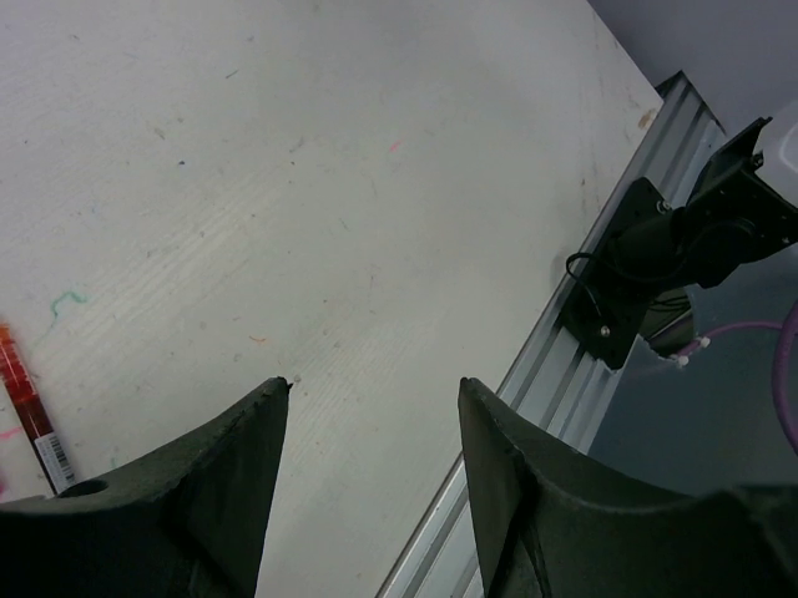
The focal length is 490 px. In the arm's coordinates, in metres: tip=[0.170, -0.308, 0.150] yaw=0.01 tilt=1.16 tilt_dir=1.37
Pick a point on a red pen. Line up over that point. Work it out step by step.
Red pen: pixel (26, 399)
Going straight down, the gripper lands at: (276, 406)
Offset right in the image ≈ -0.113 m
Offset up in the image ≈ -0.001 m
Image right, in the arm's axes = (cos(yaw), sin(yaw)) = (cos(0.01), sin(0.01)) = (1.000, 0.010)
Image up, in the arm's axes = (-sin(yaw), cos(yaw)) = (-0.010, 1.000)
Move = offset right × image right + offset up × image up = -0.113 × (1.000, 0.010) + (-0.001) × (-0.010, 1.000) = (-0.113, -0.002) m
New position = tip + move = (0.170, -0.308) + (-0.113, -0.002) = (0.057, -0.310) m
Length of the move = √((-0.113)² + (-0.002)²) = 0.113 m
Lined up to begin with (within 0.02 m)? 0.113 ≥ 0.02, so no
